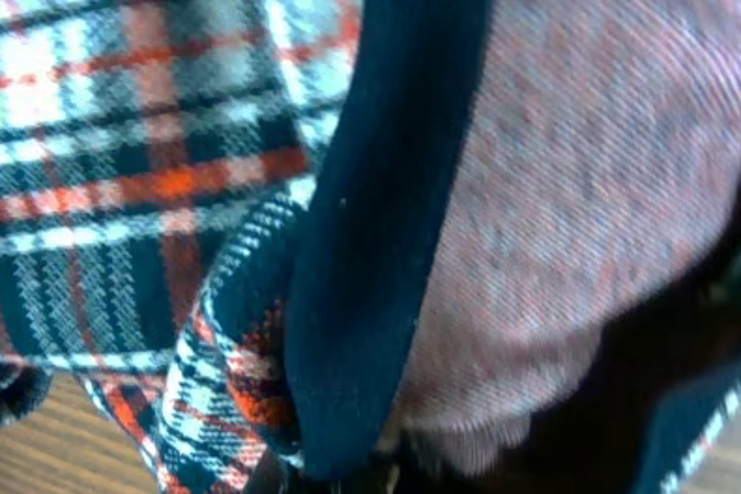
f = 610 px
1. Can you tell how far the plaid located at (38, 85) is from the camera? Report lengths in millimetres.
146
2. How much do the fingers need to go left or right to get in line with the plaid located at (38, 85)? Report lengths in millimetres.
70 left
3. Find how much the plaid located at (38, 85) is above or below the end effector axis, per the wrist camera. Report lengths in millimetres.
46 up
